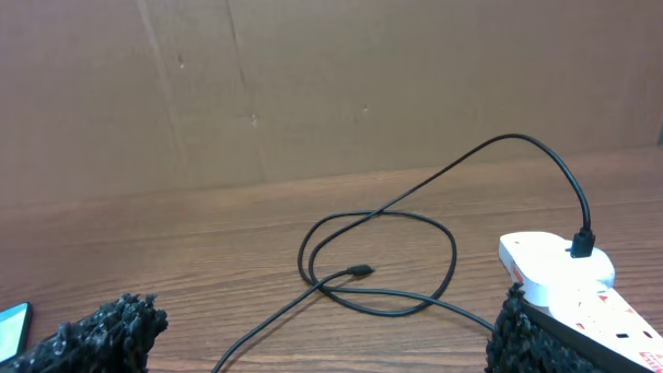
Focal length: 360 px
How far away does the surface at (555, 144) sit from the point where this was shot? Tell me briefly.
Its depth is about 23.4 inches.
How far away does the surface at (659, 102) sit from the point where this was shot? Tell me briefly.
Its depth is about 21.9 inches.
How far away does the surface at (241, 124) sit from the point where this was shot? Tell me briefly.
Its depth is about 24.2 inches.
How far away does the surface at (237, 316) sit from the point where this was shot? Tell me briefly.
Its depth is about 14.0 inches.
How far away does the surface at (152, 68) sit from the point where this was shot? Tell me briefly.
Its depth is about 23.1 inches.
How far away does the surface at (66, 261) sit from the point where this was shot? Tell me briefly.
Its depth is about 19.4 inches.
